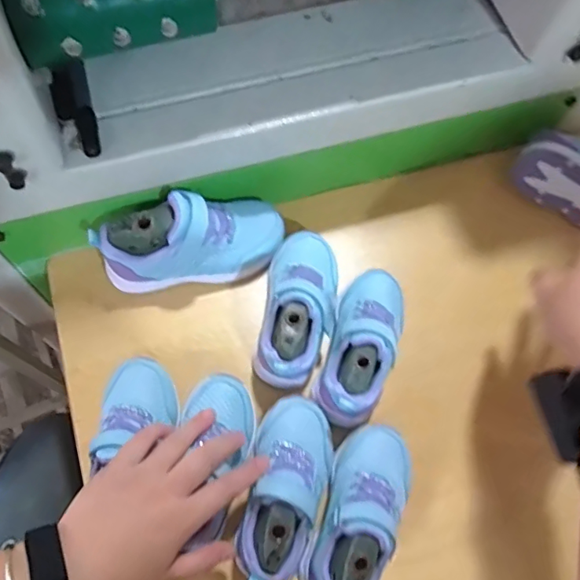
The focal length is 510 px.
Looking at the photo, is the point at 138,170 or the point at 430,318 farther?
the point at 430,318

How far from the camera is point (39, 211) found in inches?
17.67

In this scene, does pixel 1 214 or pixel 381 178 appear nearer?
pixel 1 214

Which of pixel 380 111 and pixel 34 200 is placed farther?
pixel 380 111

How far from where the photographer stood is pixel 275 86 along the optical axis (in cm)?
48.1

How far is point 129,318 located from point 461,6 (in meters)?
0.436

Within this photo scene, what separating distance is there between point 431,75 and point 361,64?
0.066 meters

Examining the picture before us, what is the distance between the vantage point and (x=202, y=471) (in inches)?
14.90

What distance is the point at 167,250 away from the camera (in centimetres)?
47.1

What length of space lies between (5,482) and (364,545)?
0.428m

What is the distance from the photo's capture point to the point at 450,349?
1.781 ft

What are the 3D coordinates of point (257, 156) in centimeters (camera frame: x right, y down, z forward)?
(-3.2, -12.3, 48.7)

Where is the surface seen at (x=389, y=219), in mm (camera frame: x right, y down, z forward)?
(109, -77, 592)

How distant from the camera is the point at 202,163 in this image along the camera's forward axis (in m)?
0.471

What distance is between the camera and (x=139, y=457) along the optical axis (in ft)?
1.236

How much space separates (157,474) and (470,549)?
0.969 feet

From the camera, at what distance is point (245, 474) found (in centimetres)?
38.9

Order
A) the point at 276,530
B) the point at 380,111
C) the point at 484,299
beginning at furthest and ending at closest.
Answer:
the point at 484,299 → the point at 380,111 → the point at 276,530

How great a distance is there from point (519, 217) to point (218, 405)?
15.16 inches

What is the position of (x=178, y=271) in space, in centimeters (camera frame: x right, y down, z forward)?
(-11.1, -1.7, 49.4)

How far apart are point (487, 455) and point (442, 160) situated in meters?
0.321

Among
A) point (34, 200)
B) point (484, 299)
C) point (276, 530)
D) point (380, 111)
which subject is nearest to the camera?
point (276, 530)

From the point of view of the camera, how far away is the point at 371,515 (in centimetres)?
39.1
